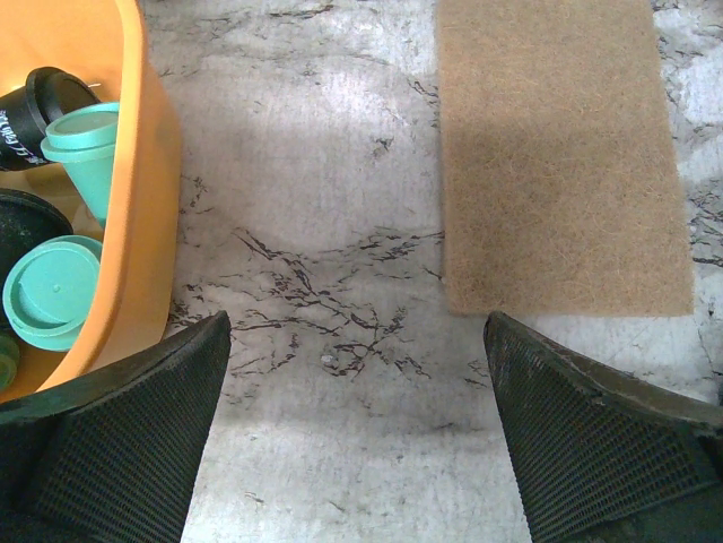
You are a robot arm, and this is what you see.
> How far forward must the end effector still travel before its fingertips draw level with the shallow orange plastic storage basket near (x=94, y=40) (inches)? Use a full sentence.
The shallow orange plastic storage basket near (x=94, y=40) is 3.9 inches ahead.
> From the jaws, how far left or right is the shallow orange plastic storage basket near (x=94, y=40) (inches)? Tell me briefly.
Best guess: 4.0 inches left.
